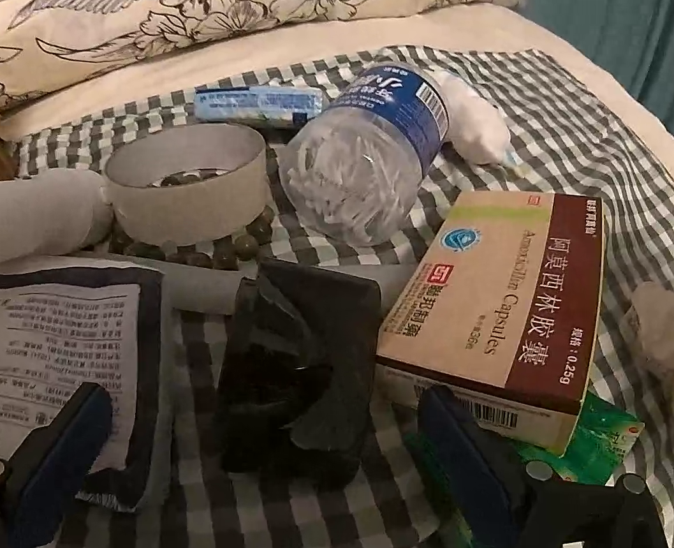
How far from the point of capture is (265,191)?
0.19 metres

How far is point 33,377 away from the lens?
0.317 feet

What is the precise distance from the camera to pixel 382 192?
16.2cm

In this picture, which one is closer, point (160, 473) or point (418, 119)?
point (160, 473)

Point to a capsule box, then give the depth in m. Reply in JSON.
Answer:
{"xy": [502, 320], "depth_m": 0.119}

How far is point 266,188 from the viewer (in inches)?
7.48

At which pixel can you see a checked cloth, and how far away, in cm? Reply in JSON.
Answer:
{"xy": [254, 531], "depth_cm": 11.0}

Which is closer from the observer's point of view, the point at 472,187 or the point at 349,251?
the point at 349,251

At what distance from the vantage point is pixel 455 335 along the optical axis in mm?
121

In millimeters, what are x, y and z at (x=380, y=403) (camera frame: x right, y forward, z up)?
(18, 146, -49)

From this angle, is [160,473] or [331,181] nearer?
[160,473]

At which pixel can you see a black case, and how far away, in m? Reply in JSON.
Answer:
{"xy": [298, 371], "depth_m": 0.111}

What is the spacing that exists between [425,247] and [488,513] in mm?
136

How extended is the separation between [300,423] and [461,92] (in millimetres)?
189

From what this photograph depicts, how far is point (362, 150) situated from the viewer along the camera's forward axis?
0.16 m

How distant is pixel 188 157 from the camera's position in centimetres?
21.1

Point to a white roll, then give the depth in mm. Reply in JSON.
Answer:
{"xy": [24, 218], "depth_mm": 113}

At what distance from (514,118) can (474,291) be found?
7.34 inches

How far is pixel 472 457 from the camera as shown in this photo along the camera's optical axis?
0.08 m

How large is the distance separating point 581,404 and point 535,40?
478 millimetres

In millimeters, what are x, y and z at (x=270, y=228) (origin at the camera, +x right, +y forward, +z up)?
(-33, 192, 22)

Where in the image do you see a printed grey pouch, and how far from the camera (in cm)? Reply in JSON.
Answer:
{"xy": [56, 352], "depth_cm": 10.3}
